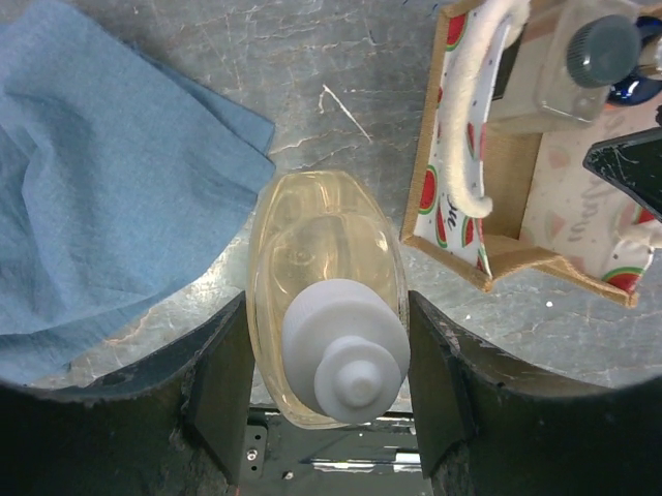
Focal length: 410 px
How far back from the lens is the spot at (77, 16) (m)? 0.259 m
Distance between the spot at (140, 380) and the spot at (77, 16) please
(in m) 0.288 m
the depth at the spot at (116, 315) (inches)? 15.1 in
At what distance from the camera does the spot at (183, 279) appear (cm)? 37.4 cm
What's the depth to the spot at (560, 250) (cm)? 36.2 cm
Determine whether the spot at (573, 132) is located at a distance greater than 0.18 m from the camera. yep
